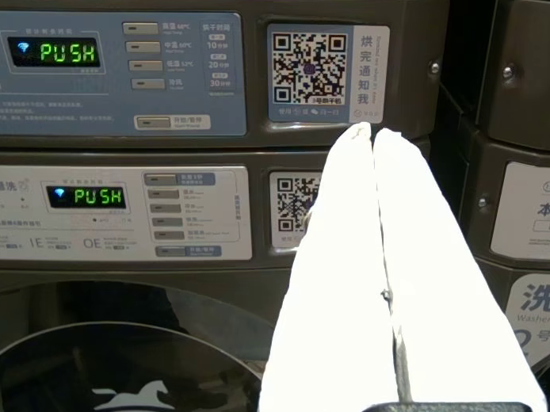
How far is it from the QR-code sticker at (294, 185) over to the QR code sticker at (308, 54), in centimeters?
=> 12.4 cm.
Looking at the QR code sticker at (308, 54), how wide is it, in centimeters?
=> 6.2 cm.
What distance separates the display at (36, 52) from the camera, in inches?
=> 16.4 in.
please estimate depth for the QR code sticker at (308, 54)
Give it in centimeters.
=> 43.3 cm.
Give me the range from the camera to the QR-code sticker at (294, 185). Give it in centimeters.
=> 49.0 cm.
